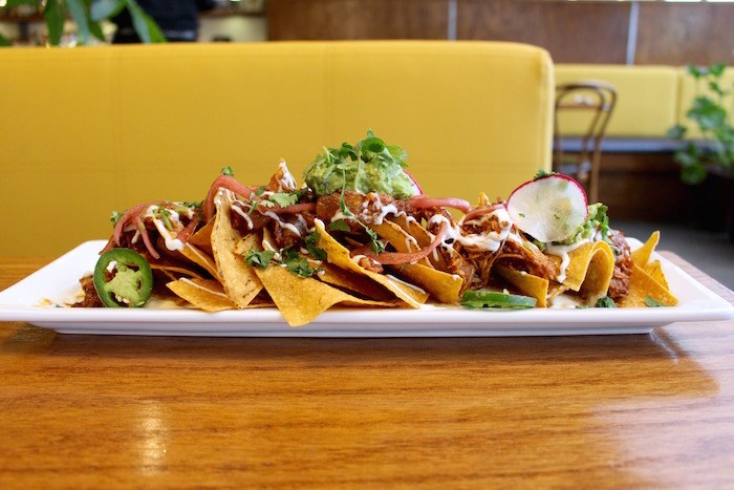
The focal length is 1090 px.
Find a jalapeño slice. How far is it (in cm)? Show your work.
Pixel: (496, 300)
Edge pixels: (461, 298), (536, 302)
Apparent size = √((536 − 461)² + (302 − 298)²) = 75 px
Physical size ≈ 3.7 cm
Depth = focal length × physical size / apparent size = 1090 × 3.7 / 75 = 53.8 cm
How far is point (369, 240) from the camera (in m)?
0.567
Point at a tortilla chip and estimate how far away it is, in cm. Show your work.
Pixel: (305, 295)
Edge pixels: (260, 280), (394, 305)
Apparent size = √((394 − 260)² + (305 − 280)²) = 136 px
Physical size ≈ 6.8 cm
Depth = focal length × physical size / apparent size = 1090 × 6.8 / 136 = 54.5 cm
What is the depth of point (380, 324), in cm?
54.6
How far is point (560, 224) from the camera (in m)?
0.568
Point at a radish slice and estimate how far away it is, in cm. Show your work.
Pixel: (548, 207)
Edge pixels: (508, 210), (587, 205)
Apparent size = √((587 − 508)² + (210 − 205)²) = 79 px
Physical size ≈ 4.2 cm
Depth = focal length × physical size / apparent size = 1090 × 4.2 / 79 = 57.9 cm
